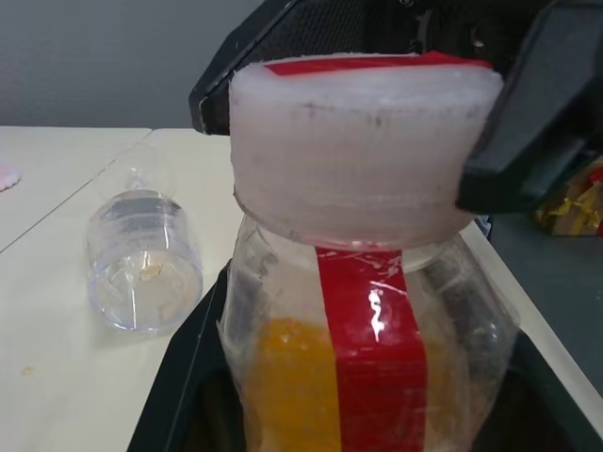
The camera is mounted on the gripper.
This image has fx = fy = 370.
What's the depth to the point at (79,282)?
[A] 10 in
[B] 16 in
Answer: [A] 10 in
Tell me which of the point at (172,295) and the point at (24,388) sits nearer to the lens.
[A] the point at (24,388)
[B] the point at (172,295)
Answer: [A] the point at (24,388)
Determine whether the point at (385,121) is positioned farther from the camera than the point at (395,44).
[A] Yes
[B] No
Answer: [B] No
Tell me the distance between the point at (395,44) and the point at (24,388).
[A] 7 in
[B] 9 in
Answer: [B] 9 in
The point at (199,328) is how far from the camera?
[A] 3 in
[B] 1 in
Answer: [A] 3 in
